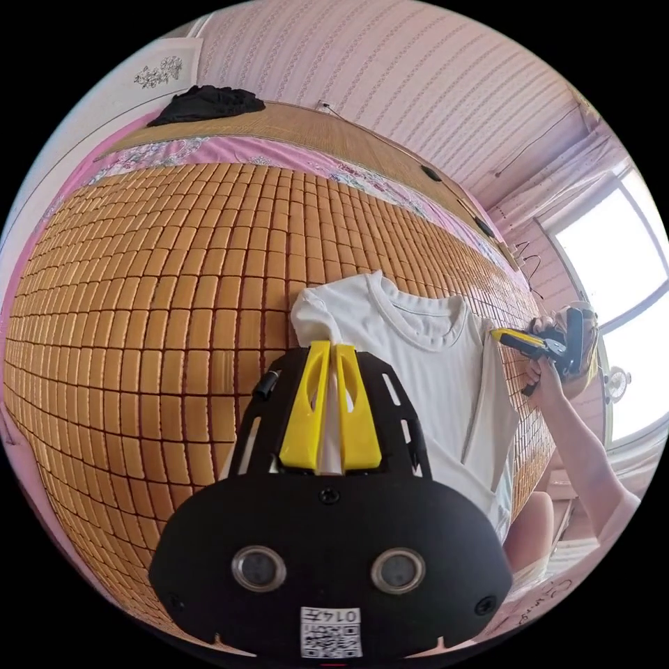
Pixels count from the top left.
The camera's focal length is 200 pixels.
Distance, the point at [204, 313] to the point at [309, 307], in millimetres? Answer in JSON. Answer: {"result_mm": 114}
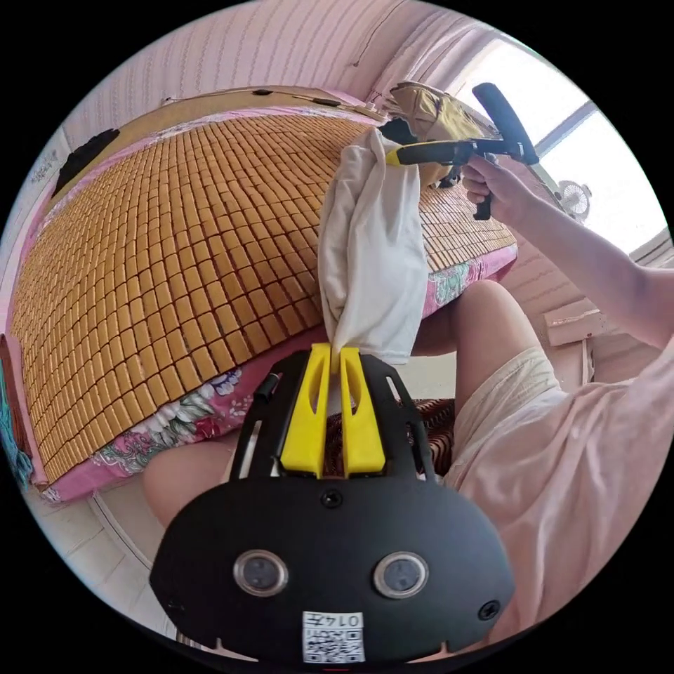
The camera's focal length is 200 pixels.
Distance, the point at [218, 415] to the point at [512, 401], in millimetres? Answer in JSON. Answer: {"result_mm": 461}
